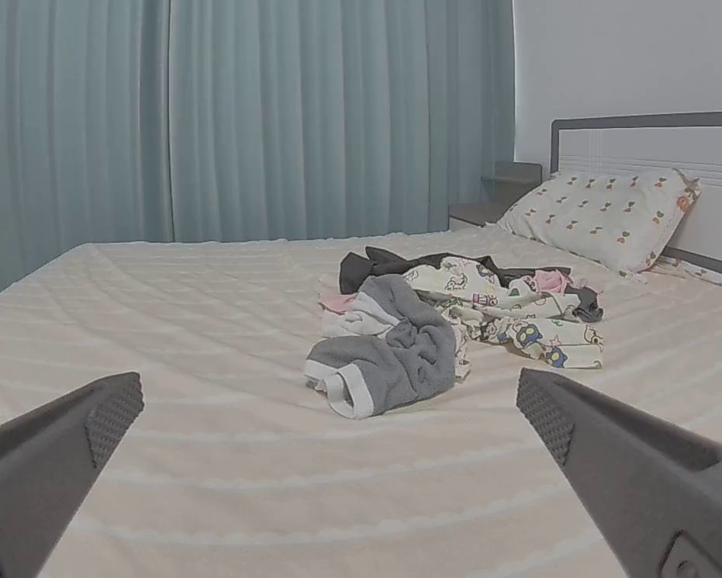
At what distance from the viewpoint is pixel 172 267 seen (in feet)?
3.61

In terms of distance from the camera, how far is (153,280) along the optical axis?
0.99 meters

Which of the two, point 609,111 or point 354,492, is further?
point 609,111

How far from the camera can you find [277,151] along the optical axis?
1.57 metres

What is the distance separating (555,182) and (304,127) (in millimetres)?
1054

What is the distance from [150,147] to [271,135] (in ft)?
1.65

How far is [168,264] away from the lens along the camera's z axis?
111.3 centimetres

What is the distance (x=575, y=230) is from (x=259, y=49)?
1.37m

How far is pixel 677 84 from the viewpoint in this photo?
0.98 m

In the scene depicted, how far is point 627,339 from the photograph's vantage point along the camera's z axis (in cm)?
68.7

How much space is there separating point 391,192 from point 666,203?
111.3 centimetres

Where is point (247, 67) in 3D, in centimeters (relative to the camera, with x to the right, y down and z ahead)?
(-46.2, -87.9, 140.9)

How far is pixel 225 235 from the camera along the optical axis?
1.63 metres

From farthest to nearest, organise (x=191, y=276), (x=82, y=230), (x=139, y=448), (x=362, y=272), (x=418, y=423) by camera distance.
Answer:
(x=82, y=230) > (x=191, y=276) > (x=362, y=272) > (x=418, y=423) > (x=139, y=448)

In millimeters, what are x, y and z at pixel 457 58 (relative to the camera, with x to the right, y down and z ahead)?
(484, -1069, 1677)

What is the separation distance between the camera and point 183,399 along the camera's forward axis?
1.810 ft

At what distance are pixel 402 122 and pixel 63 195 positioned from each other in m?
1.51

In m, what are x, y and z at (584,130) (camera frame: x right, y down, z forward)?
(0.909, -0.581, 1.408)

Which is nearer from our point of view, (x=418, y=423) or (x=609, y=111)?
(x=418, y=423)

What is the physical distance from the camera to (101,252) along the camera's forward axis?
1.19 meters

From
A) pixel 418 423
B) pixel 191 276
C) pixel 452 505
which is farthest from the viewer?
pixel 191 276

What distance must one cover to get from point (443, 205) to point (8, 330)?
1775 mm

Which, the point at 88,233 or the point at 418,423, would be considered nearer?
the point at 418,423
